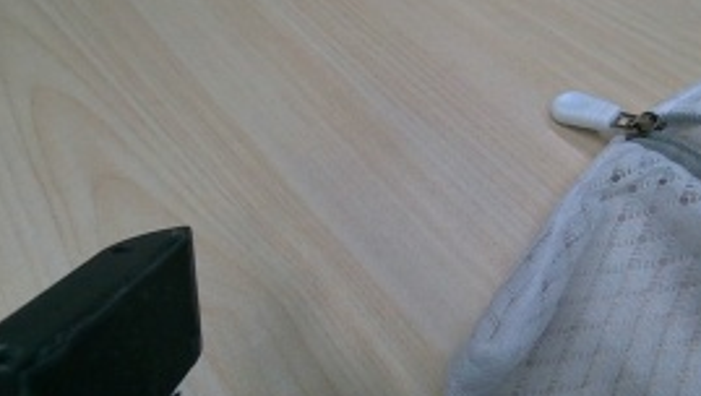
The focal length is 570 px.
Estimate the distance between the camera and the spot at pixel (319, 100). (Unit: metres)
around 0.163 metres
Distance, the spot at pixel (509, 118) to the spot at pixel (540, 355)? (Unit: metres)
around 0.066 metres
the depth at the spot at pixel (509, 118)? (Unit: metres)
around 0.152 metres
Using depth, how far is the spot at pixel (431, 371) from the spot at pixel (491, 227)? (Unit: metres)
around 0.038 metres
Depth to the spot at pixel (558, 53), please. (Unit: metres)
around 0.162 metres
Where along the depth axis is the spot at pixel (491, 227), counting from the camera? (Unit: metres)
around 0.135 metres
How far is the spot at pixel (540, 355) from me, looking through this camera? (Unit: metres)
around 0.116 metres
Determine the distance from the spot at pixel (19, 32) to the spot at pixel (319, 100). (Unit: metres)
around 0.104 metres
